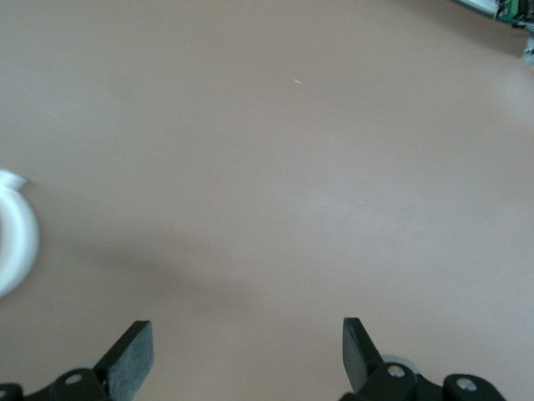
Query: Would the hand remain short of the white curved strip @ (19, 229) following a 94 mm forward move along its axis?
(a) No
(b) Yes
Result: (b)
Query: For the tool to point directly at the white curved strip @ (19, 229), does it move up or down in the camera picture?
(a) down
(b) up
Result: (b)
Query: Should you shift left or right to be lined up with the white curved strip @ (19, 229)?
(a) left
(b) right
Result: (a)
